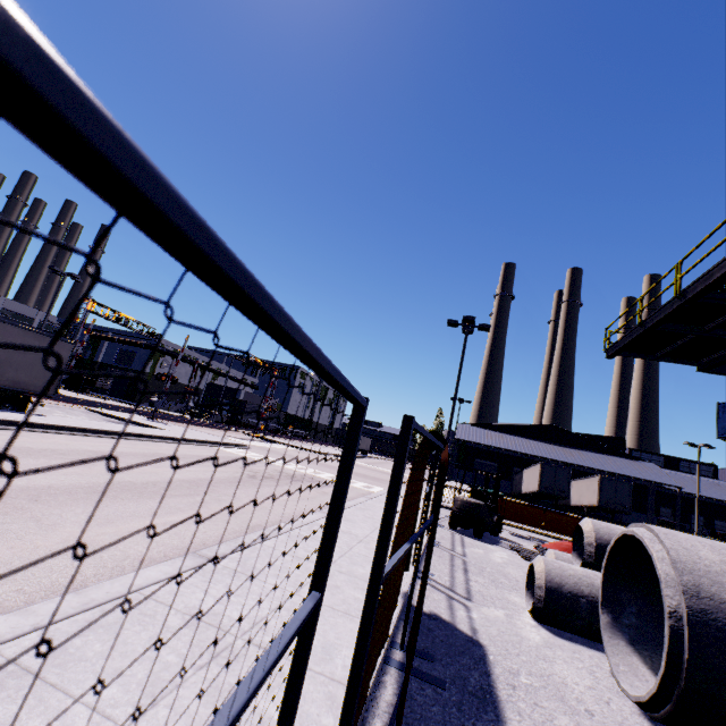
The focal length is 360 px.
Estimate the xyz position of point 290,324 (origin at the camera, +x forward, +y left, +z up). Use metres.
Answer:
(0.55, 0.11, 0.06)

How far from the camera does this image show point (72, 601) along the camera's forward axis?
129 inches

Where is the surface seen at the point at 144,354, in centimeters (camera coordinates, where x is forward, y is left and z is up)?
(5756, 3463, 135)

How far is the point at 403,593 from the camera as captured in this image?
212 inches

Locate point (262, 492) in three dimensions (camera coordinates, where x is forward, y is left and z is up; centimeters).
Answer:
(1176, 325, -421)

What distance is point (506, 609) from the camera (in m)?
6.19

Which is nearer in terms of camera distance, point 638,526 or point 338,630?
point 338,630

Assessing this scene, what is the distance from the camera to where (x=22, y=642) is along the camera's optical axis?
2.69 m

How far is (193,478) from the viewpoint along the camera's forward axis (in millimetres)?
11453

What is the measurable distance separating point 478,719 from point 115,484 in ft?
28.3

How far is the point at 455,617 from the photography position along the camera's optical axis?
5.36 meters

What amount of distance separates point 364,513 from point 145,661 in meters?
8.68

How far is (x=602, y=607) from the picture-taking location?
5293 millimetres

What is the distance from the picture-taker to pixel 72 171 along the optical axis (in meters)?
0.24

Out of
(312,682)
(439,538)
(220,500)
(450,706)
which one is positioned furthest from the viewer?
(439,538)

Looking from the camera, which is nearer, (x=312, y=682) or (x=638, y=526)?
(x=312, y=682)

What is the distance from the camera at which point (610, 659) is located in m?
4.79

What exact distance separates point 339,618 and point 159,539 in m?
3.52

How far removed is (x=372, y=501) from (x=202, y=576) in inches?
389

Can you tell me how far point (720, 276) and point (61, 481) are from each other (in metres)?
15.2

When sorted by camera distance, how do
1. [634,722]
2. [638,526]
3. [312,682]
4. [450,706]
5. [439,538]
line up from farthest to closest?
[439,538] → [638,526] → [634,722] → [450,706] → [312,682]

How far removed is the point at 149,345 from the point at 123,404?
37.7ft
